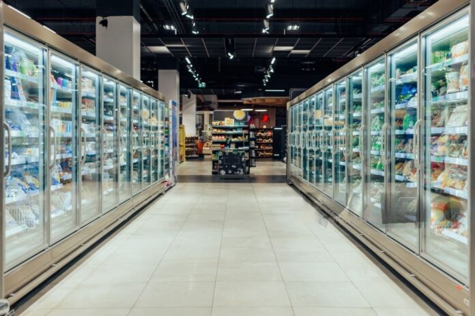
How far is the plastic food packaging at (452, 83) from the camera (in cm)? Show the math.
Endpoints: (451, 71), (453, 92)
True size ≈ 16.7 cm
Size in the image = √((453 - 451)² + (92 - 71)²) = 21 px
Focal length ≈ 440 px
Depth = focal length · true size / size in the image = 440 · 16.7 / 21 = 349.9 cm
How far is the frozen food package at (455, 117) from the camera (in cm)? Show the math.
Endpoints: (445, 124), (467, 124)
True size ≈ 16.4 cm
Size in the image = 467 - 445 = 22 px
Depth = focal length · true size / size in the image = 440 · 16.4 / 22 = 328.0 cm
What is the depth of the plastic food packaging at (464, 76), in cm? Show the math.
Endpoints: (464, 64), (463, 89)
True size ≈ 19.4 cm
Size in the image = √((464 - 463)² + (89 - 64)²) = 25 px
Depth = focal length · true size / size in the image = 440 · 19.4 / 25 = 341.4 cm
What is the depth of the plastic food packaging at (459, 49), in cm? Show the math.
Endpoints: (450, 52), (468, 46)
True size ≈ 14.5 cm
Size in the image = √((468 - 450)² + (52 - 46)²) = 19 px
Depth = focal length · true size / size in the image = 440 · 14.5 / 19 = 335.8 cm
